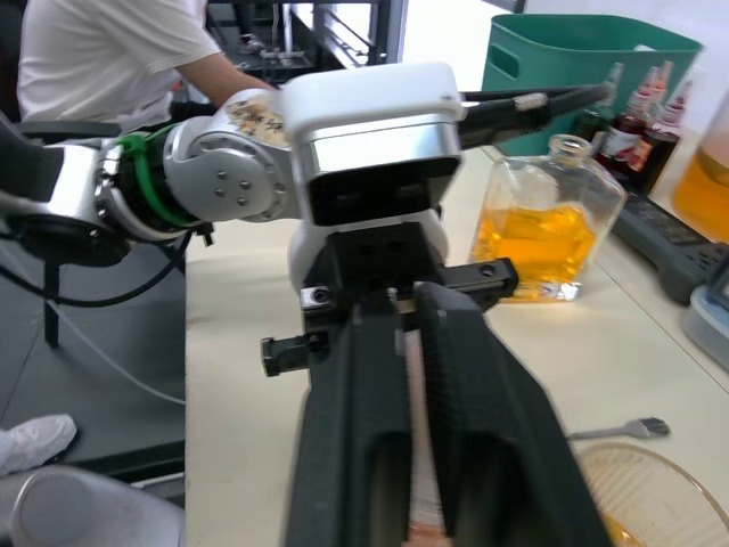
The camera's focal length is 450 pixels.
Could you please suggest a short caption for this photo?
Robot arm over a cluttered worktop
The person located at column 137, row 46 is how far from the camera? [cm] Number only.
81.6
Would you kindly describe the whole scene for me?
A white and black robot arm reaches over a pale tabletop, with dark gripper fingers in the foreground. On the right are a glass bottle of orange liquid, some small dark bottles, a green bin, a brush and a clear bowl. Someone in a white shirt is partly visible in the background on the left.
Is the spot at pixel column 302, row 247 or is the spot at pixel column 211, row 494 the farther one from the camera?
spot at pixel column 211, row 494
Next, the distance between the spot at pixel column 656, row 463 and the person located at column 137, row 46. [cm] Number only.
96.6
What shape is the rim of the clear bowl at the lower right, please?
Round
